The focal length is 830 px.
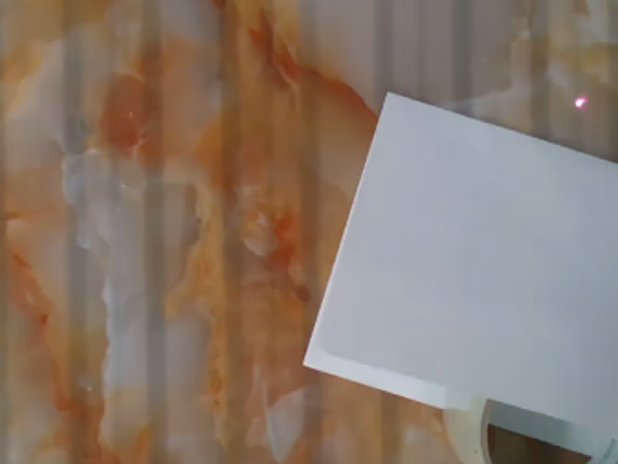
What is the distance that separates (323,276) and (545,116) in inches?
5.56

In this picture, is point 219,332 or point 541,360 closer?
point 541,360

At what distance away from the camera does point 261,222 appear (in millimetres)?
426

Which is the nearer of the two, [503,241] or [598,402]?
[598,402]

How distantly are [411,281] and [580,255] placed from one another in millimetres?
85

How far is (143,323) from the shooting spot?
42.4 centimetres

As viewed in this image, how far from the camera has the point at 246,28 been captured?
42.7cm

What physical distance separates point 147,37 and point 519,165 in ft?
0.661

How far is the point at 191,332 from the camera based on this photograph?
424 mm

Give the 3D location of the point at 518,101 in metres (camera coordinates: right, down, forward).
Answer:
(0.108, -0.067, 0.429)

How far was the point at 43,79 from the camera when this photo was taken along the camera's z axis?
42.5cm

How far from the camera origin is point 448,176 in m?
0.424

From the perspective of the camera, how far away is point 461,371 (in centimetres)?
37.0

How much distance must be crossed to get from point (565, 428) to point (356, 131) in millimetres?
188

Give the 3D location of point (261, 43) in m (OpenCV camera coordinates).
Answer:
(-0.024, -0.097, 0.427)

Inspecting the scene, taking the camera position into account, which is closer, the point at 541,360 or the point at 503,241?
the point at 541,360

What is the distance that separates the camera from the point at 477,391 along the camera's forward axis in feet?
1.193

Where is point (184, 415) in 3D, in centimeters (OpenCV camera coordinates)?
(-6.4, 9.4, 42.4)

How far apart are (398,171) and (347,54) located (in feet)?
0.216

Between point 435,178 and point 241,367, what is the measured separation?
0.139m

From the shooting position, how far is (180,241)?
16.73 inches
